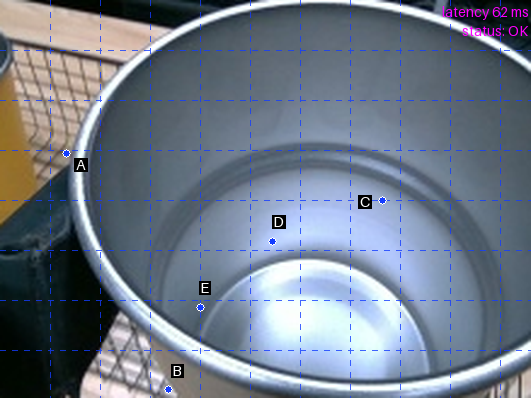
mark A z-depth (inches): 14.3
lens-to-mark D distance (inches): 4.8
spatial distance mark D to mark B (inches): 6.0
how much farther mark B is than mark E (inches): 5.2
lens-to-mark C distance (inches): 4.4
